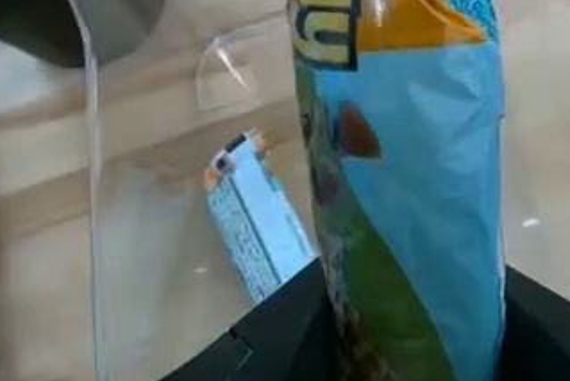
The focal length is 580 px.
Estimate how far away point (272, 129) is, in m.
0.279
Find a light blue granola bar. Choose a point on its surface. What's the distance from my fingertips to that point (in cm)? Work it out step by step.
Where the fingertips would meet: at (409, 283), depth ≈ 11.0 cm
Light blue granola bar: at (402, 177), depth ≈ 6.9 cm
Ahead = object depth - fingertip depth = 6.9 - 11.0 = -4.1 cm
Right of the fingertips ≈ -0.4 cm
Down from the fingertips ≈ -2.0 cm
Distance = √(ahead² + right² + down²) = √((-4.1)² + (-0.4)² + (-2.0)²) = 4.6 cm
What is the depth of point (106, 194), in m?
0.279
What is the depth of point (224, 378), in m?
0.063
